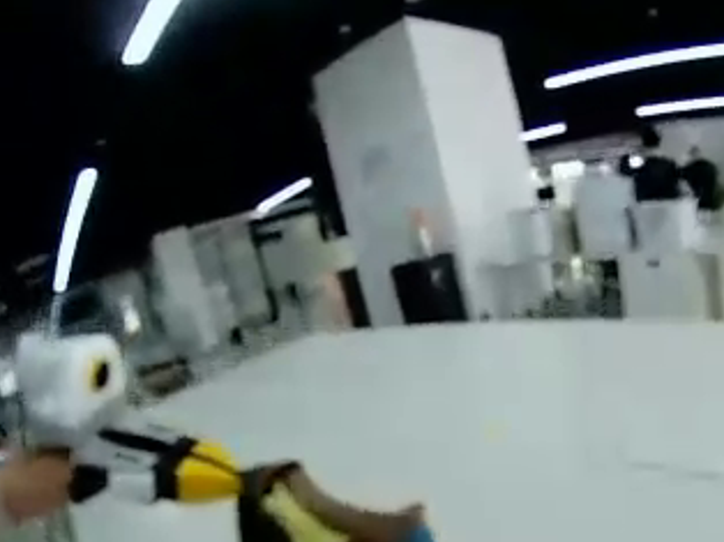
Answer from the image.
between point (349,190) and point (499,462) which is further from camera
Point (349,190).
Kindly provide the distance between point (522,372) and point (499,462). Round it.
0.4m.
Which is further into the scene, point (522,372) or point (402,157)?
Point (402,157).
Does point (676,111) appear closer to the camera than point (473,93) in this picture? Answer yes or no.
No.
what is distance of point (501,217) to the camera
Round it.
3.2m.
